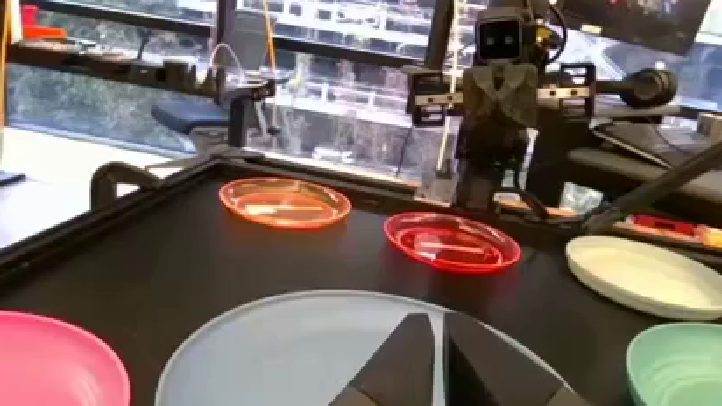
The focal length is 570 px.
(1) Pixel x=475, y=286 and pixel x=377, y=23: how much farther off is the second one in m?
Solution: 2.592
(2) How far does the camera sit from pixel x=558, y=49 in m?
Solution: 0.651
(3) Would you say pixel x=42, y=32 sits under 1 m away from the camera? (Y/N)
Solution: N.
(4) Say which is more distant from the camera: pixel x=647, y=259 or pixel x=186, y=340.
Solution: pixel x=647, y=259
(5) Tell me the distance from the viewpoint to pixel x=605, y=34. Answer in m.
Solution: 1.098
